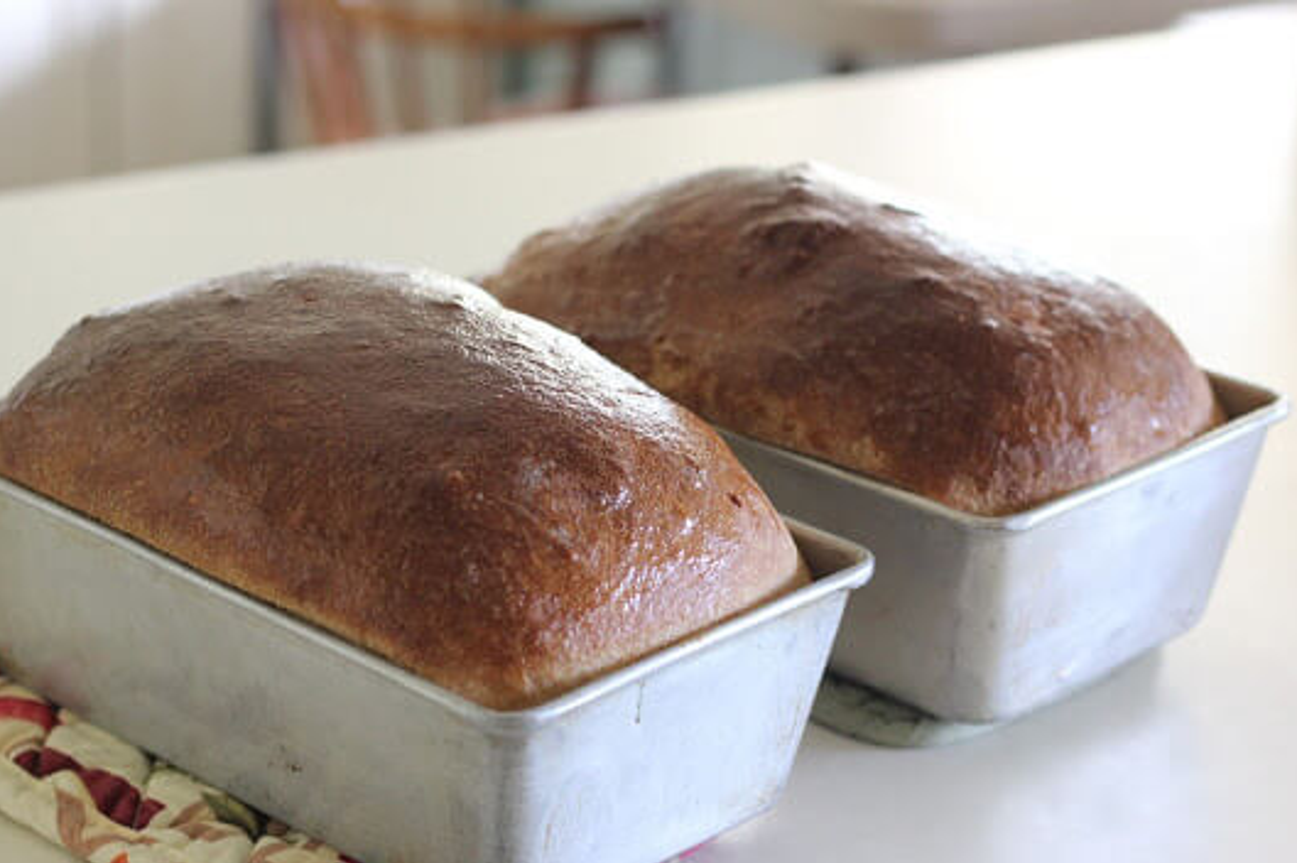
Width of the baked bread loaf seen at (400, 471) please. (Unit: cm) No need to be exact.
about 10cm

Give the true size of the baked bread loaf seen at (400, 471) along its longest axis. (Unit: cm) No need to be exact.
about 21cm

How far into the scene is the fabric trivet seen at (187, 837), counting from the camera? (Unit: cm) No need to be exact.
about 79cm

